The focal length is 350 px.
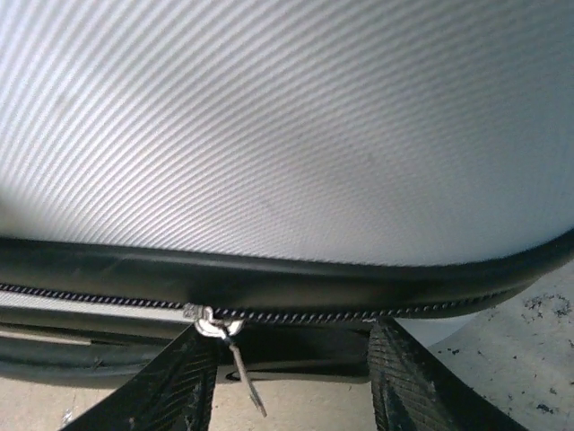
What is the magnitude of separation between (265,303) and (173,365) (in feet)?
0.091

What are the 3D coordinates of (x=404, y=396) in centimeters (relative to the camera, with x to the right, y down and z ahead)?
(2.3, 3.6, 6.8)

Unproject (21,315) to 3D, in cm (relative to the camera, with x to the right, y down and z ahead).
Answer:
(-7.9, 3.0, 10.3)

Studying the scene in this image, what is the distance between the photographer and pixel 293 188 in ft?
0.232

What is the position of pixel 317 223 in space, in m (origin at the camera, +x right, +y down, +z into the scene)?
(0.007, 0.002, 0.077)

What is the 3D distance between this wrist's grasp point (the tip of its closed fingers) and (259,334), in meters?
0.014

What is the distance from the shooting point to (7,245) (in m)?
0.084

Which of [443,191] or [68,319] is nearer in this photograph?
[443,191]

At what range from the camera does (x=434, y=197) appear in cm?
7.3

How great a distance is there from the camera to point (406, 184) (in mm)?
70

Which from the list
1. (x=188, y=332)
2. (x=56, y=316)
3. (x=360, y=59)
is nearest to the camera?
(x=360, y=59)

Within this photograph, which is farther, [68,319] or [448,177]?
[68,319]

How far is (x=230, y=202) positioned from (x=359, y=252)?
3.2 cm

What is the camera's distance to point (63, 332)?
11.7 cm

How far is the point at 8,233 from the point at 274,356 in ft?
0.262

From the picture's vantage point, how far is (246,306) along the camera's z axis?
88 millimetres

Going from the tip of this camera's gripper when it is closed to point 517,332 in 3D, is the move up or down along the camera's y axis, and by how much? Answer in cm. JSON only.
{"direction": "down", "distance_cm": 2.4}

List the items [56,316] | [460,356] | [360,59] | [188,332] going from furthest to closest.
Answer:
1. [460,356]
2. [56,316]
3. [188,332]
4. [360,59]

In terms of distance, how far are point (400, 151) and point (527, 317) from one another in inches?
6.04

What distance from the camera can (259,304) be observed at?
8.8cm

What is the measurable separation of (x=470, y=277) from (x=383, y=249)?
2.3 cm

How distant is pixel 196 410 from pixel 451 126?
81mm

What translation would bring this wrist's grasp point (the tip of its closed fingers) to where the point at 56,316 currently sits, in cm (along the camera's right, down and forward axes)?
(-7.0, -0.2, 0.7)

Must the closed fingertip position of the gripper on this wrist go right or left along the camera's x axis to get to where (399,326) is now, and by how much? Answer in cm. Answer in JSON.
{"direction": "right", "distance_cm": 2.5}

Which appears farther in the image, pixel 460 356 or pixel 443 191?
pixel 460 356

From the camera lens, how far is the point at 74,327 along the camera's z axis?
0.360ft

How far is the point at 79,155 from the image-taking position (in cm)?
6.7
